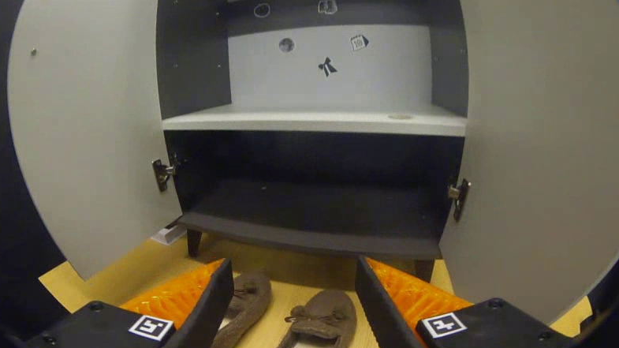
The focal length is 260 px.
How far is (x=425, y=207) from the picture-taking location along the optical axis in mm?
432

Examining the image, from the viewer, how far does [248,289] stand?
1.018ft

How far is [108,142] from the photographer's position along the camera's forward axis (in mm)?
254

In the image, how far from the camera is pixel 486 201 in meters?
0.21

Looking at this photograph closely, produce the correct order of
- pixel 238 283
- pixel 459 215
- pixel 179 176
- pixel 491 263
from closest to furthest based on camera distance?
pixel 491 263, pixel 459 215, pixel 238 283, pixel 179 176

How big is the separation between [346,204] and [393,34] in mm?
419

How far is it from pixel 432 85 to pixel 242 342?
0.64 m

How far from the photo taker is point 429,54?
44.9 cm

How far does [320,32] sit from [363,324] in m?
0.64

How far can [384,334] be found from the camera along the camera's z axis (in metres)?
0.09

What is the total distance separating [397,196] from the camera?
1.579 feet

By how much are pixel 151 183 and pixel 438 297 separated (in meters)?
0.39

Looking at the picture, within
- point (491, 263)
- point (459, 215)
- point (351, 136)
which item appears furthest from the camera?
point (351, 136)

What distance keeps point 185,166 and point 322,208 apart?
262 millimetres

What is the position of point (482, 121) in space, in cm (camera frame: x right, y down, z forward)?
(18.1, -5.6, 21.1)

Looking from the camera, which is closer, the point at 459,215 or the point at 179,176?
the point at 459,215

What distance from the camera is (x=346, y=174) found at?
57.7 centimetres

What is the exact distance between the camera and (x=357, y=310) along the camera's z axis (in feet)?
1.11

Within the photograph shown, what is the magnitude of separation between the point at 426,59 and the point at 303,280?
561 mm

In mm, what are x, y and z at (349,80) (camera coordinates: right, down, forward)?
(91, -230, 516)

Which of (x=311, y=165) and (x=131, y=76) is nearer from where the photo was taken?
(x=131, y=76)

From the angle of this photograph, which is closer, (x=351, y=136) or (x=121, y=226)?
(x=121, y=226)

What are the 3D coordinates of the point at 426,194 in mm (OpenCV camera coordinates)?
(239, 51, 476)
